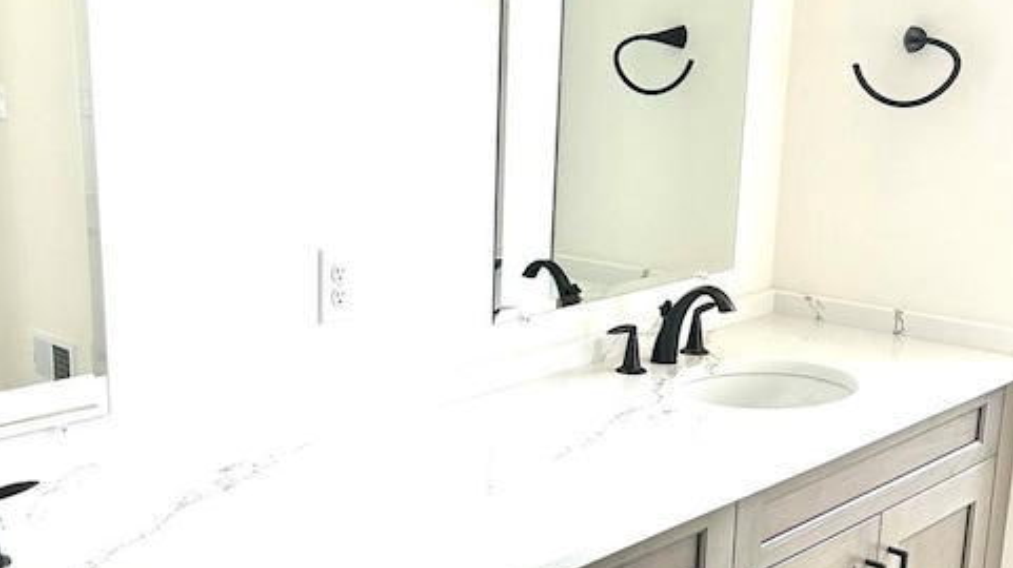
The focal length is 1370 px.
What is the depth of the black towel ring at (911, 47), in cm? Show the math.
Opposite edges: (869, 100), (953, 44)
Real size ≈ 19.2 cm
Apparent size = √((953 - 869)² + (100 - 44)²) = 101 px
Depth = focal length · real size / apparent size = 1370 · 19.2 / 101 = 260.4 cm
